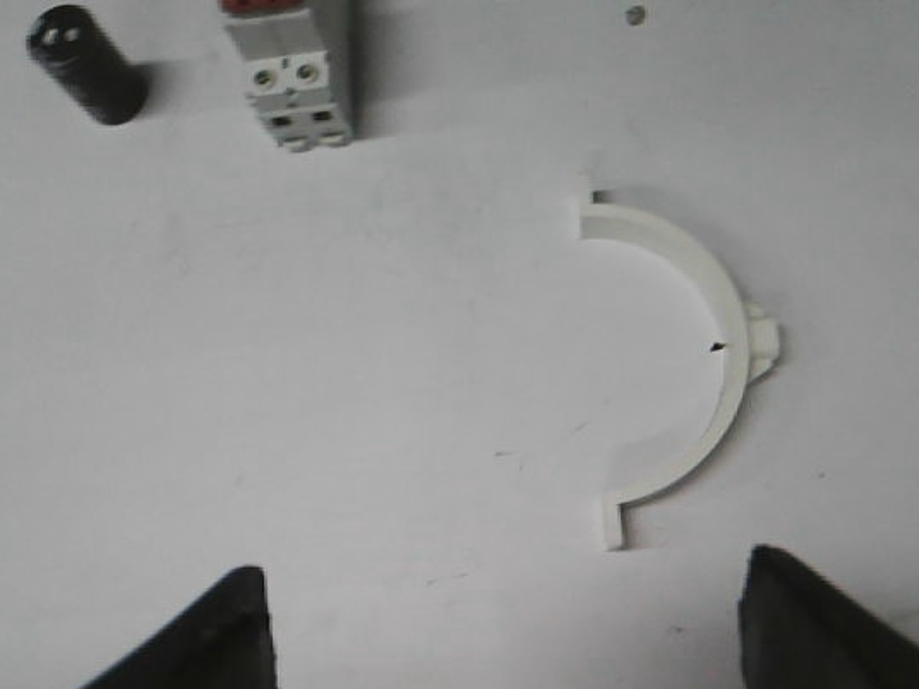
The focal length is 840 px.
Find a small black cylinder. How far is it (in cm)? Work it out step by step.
Pixel: (72, 50)
Edge pixels: (65, 88), (110, 43)
Apparent size = √((110 - 65)² + (88 - 43)²) = 64 px
Actual size ≈ 2.7 cm
Depth = focal length · actual size / apparent size = 840 · 2.7 / 64 = 35.4 cm
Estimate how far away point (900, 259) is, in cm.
34.7
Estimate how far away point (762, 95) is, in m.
0.37
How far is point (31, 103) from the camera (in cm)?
40.5
